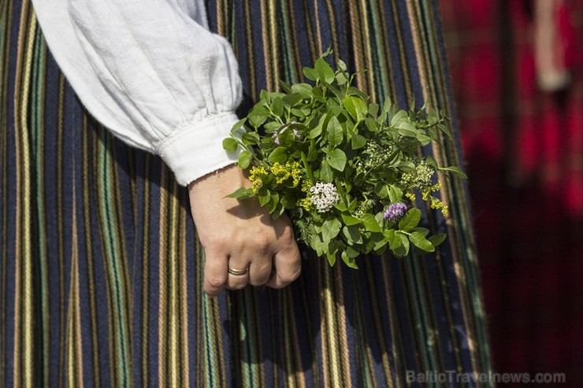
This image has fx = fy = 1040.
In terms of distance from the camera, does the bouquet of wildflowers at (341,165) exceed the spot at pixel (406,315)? no
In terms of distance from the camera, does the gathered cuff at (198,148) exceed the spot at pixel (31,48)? no
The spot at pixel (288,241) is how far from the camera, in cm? 95.3 cm
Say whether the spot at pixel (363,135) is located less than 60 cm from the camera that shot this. no
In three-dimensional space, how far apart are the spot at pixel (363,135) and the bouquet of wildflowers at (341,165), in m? 0.049 m
